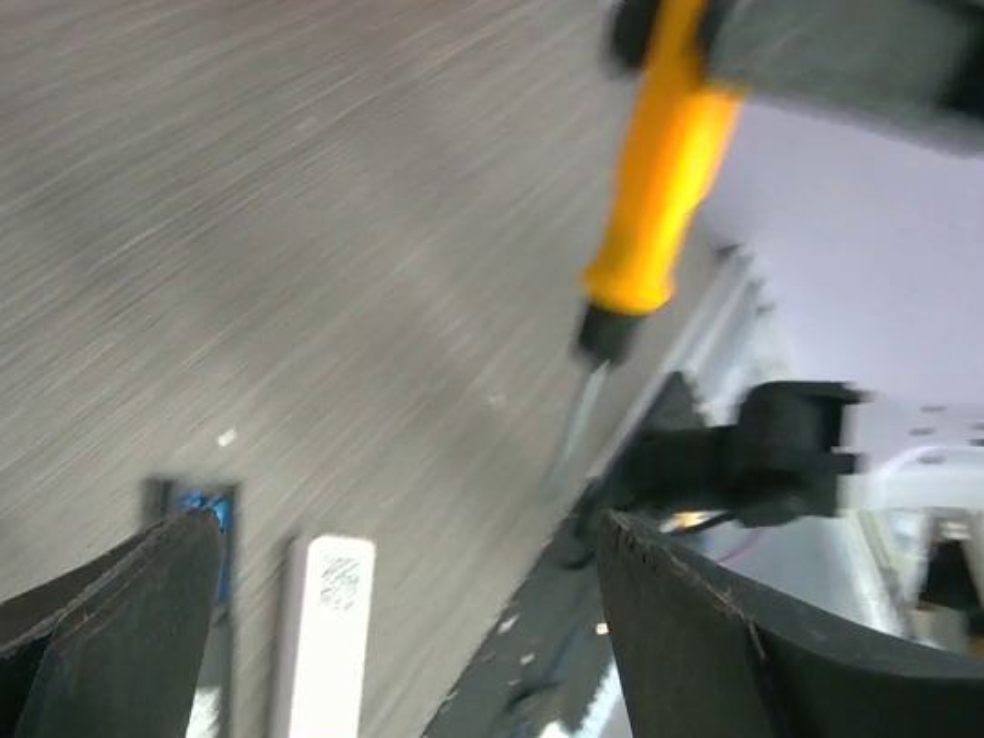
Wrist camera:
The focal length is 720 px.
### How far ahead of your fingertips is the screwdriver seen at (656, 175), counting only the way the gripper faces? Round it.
0.04 m

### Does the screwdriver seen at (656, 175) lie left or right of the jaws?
Right

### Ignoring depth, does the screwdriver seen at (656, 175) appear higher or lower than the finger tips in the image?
Higher

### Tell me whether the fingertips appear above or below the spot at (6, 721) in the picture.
Above

